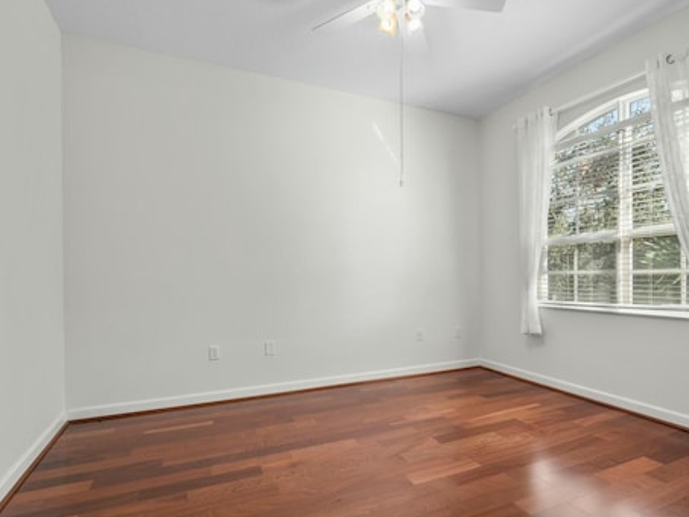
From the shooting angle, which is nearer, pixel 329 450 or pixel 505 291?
pixel 329 450

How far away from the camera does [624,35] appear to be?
2.87 m

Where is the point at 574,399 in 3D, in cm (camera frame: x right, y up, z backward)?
(195, -120, -313)

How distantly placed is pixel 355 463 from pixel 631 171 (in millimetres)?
2857

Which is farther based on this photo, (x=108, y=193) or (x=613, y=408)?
(x=108, y=193)

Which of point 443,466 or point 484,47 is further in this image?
point 484,47

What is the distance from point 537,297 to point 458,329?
1050 mm

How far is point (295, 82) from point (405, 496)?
3.50 m

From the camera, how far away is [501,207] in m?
4.23

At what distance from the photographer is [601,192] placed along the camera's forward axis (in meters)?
3.08

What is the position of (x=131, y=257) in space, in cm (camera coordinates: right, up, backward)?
(-159, -1, -338)

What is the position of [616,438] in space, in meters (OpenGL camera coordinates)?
(1.73, -1.15, -2.29)

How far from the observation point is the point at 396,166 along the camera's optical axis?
426cm

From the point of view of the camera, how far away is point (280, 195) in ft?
12.5

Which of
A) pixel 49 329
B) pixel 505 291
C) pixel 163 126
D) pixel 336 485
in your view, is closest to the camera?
pixel 336 485

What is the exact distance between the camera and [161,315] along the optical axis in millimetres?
3432

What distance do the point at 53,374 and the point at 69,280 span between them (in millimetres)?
670

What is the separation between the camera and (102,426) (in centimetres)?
309

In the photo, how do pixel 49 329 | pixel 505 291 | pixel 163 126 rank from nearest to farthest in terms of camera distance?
pixel 49 329
pixel 163 126
pixel 505 291

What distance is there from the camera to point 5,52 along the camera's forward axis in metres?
2.36

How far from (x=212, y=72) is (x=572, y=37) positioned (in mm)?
2902

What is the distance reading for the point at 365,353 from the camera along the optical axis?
4.02m

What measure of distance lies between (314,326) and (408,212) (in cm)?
155
